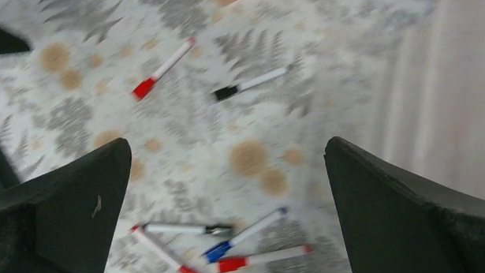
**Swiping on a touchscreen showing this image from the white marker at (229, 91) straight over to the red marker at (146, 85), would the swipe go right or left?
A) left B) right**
A) left

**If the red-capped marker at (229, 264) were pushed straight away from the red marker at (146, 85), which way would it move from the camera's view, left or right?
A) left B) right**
B) right

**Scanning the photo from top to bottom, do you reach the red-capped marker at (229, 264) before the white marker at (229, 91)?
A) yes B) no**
B) no

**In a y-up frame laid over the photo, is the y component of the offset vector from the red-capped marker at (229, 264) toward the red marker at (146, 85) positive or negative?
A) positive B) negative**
A) positive

